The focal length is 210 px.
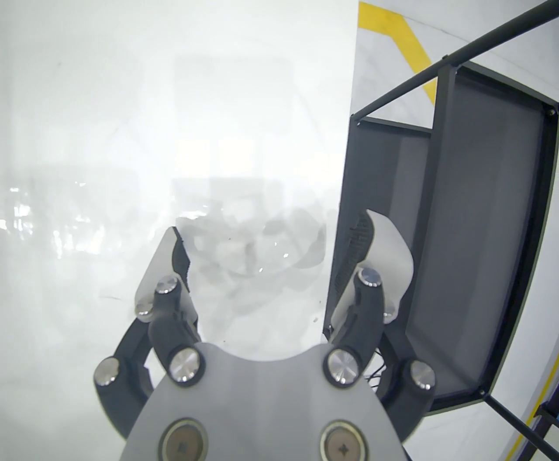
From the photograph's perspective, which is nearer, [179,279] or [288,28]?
[179,279]

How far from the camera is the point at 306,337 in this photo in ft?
0.515

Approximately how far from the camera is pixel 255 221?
13.3cm

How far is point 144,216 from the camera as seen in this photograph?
123 millimetres

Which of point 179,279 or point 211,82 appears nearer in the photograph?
point 179,279

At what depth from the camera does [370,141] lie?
27.54 inches

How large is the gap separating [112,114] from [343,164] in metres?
0.137

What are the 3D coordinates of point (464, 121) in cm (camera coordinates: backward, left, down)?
(-37.0, -37.9, -19.4)

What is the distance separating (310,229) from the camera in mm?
139

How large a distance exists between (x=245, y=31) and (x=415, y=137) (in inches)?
32.48

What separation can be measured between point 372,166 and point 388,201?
143 millimetres

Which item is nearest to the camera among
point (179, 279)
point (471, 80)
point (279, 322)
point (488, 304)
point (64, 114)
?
point (179, 279)

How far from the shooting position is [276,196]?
132 millimetres

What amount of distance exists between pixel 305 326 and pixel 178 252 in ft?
0.356

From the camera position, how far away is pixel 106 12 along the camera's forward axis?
0.098 meters

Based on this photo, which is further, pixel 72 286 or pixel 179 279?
pixel 72 286

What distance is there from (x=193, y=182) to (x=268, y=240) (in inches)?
2.29

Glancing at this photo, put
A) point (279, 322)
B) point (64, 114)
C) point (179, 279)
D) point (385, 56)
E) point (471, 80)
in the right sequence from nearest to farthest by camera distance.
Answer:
point (179, 279)
point (64, 114)
point (279, 322)
point (471, 80)
point (385, 56)

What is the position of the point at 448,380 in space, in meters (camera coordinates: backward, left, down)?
(-0.474, -0.458, 0.408)

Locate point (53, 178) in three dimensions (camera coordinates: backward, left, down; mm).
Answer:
(-111, 122, -24)

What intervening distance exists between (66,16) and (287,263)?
0.621ft

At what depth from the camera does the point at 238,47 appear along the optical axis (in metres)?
0.112

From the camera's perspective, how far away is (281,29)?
113mm
